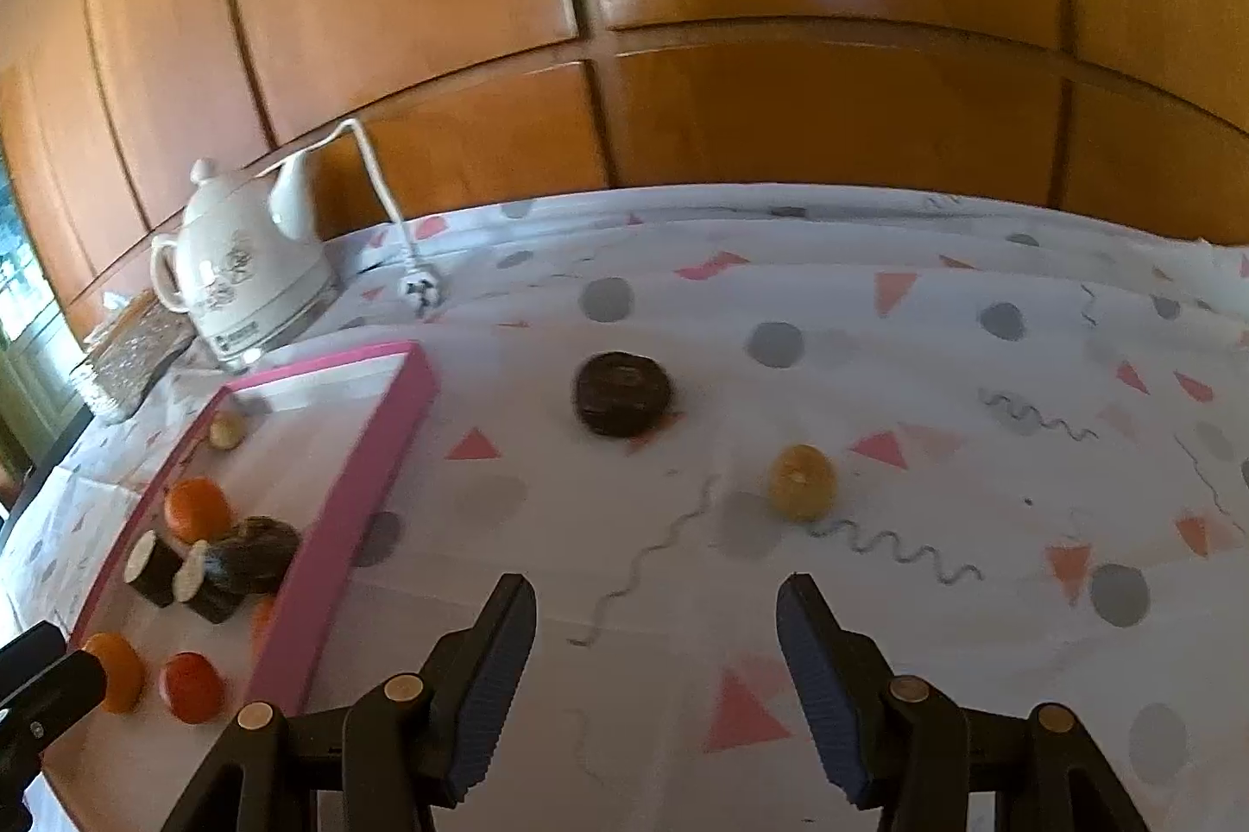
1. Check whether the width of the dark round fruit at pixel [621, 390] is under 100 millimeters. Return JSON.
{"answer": true}
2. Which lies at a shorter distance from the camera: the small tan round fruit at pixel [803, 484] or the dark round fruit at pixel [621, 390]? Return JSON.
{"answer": "small tan round fruit"}
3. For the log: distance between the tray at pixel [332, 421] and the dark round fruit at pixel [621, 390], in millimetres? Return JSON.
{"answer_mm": 176}
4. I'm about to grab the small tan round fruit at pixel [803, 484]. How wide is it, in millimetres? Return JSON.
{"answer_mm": 25}
